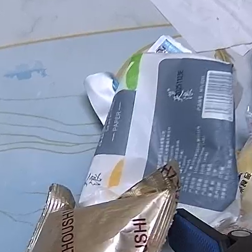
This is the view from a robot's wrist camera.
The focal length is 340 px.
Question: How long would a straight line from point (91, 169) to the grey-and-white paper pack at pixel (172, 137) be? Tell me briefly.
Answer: I'd say 0.052m.

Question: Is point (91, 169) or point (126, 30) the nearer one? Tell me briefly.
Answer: Point (91, 169) is closest.

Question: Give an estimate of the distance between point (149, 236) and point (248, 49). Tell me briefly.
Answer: Around 0.295m, point to point.

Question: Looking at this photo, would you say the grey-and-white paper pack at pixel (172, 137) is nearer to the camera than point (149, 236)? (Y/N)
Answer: N

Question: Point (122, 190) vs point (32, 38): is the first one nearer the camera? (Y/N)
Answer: Y

